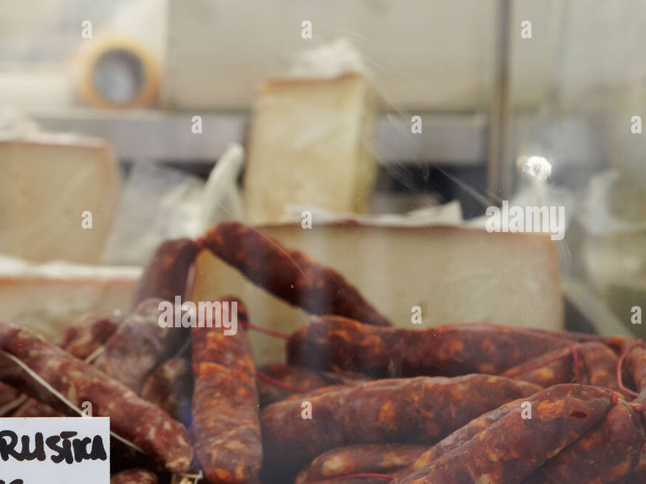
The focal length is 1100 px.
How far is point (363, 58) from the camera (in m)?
0.817
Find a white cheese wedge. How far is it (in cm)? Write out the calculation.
Position in the image: (407, 276)
Opposite edges: (196, 279), (559, 273)
Size in pixels = sqrt((559 - 196)^2 + (279 - 273)^2) = 363 px
Physical size ≈ 25.0 cm
Depth = focal length * physical size / size in pixels = 1100 * 25.0 / 363 = 75.8 cm
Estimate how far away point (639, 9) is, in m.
0.765
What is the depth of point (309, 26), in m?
0.807
